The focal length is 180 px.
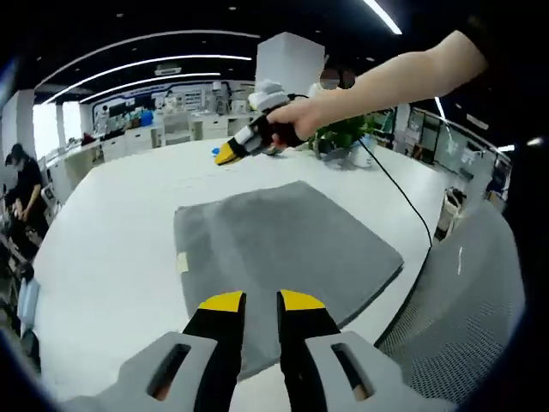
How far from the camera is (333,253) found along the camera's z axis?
0.295m

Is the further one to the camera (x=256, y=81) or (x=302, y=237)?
(x=256, y=81)

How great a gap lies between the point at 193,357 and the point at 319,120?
30.8 centimetres

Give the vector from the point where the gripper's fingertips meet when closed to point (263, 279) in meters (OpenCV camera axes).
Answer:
(-0.003, 0.051, 0.123)

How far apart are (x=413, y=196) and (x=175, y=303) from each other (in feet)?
2.586

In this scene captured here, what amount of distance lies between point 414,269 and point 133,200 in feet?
2.268

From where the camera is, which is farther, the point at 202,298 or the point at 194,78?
the point at 194,78

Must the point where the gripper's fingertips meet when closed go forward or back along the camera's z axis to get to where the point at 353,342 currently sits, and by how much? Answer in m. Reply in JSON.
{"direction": "back", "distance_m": 0.072}

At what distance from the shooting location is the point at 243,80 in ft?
15.304

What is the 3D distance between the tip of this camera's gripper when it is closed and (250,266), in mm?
148

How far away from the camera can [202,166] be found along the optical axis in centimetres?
63.1

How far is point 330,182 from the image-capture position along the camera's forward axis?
56.3 centimetres

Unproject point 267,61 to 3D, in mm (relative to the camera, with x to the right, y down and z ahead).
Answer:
(-5, -3089, 2883)

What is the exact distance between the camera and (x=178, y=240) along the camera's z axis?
29.9 centimetres

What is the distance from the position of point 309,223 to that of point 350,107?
23.5 centimetres

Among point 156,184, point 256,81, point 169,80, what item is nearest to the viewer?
point 156,184

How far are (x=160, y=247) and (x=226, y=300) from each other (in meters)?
0.252

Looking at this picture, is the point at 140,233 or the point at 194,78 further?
the point at 194,78

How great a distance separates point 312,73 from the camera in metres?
2.824

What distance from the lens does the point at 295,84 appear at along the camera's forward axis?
111.34 inches

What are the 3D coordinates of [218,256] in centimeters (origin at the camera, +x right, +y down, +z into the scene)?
(-7.9, 7.6, 27.8)

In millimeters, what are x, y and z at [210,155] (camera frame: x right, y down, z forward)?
(-249, -232, 745)

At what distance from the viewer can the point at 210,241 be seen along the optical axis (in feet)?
1.001

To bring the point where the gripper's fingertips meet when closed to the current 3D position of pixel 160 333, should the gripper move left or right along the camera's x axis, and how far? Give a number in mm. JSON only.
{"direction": "left", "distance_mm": 129}

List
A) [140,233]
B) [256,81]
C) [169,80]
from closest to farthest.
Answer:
[140,233]
[256,81]
[169,80]

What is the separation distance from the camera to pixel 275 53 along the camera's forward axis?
8.525 ft

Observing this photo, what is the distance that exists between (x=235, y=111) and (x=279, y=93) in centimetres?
363.5
